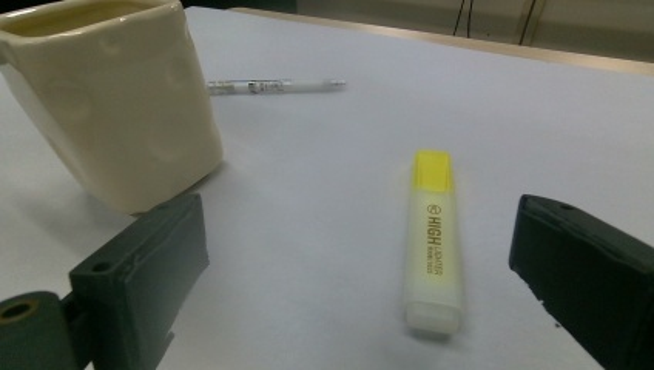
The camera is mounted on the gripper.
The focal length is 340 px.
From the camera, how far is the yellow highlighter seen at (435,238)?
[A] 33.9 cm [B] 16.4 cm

B

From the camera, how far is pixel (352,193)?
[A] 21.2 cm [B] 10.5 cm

A

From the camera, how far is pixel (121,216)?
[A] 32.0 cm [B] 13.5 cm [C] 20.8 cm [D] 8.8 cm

C

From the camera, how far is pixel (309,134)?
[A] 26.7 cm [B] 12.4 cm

A

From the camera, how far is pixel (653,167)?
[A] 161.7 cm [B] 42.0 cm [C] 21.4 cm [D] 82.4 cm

C

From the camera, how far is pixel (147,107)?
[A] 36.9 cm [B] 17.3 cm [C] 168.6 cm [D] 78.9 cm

B

